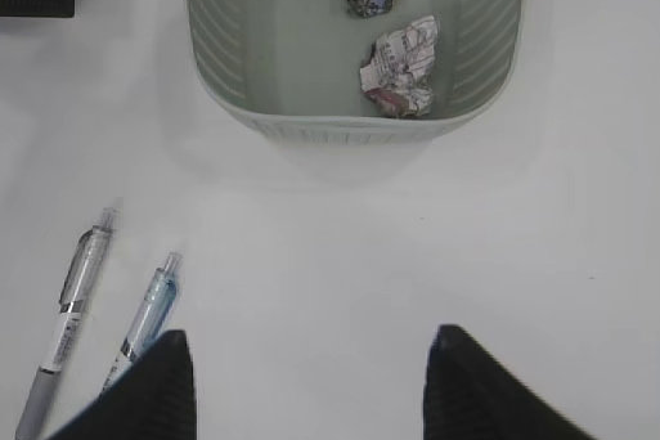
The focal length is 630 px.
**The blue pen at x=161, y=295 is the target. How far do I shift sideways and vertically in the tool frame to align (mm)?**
Left 79 millimetres; down 118 millimetres.

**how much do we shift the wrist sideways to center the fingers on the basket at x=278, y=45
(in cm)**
Left 1.1 centimetres.

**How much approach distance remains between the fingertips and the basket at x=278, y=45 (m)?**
0.292 metres.

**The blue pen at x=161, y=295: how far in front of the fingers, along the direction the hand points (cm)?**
21.1 centimetres.

